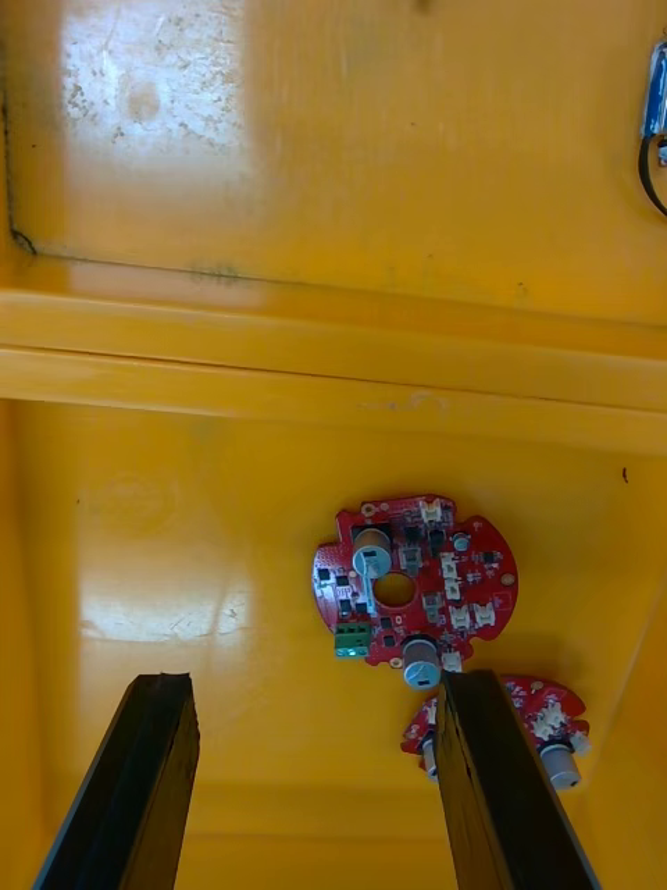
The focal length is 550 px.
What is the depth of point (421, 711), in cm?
27.6
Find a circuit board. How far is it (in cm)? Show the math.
Position in the image: (457, 581)
Endpoints: (313, 582), (517, 582)
Apparent size = 517 − 313 = 204 px
Physical size ≈ 9.1 cm
Distance = focal length × physical size / apparent size = 550 × 9.1 / 204 = 24.5 cm
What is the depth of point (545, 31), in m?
0.19
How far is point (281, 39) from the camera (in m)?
0.18
